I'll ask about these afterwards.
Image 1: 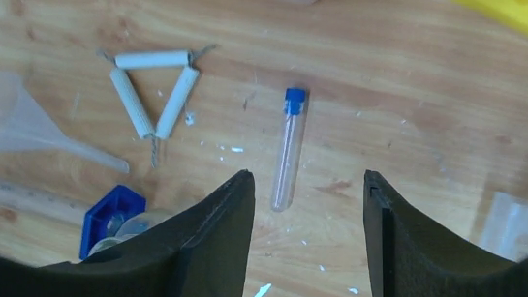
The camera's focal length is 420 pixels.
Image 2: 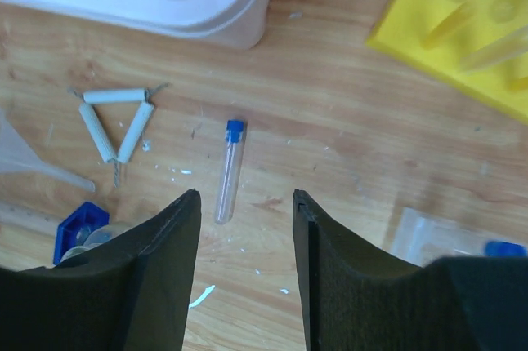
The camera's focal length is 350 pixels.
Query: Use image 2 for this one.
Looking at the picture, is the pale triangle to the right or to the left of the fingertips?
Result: left
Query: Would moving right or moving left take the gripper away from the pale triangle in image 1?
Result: right
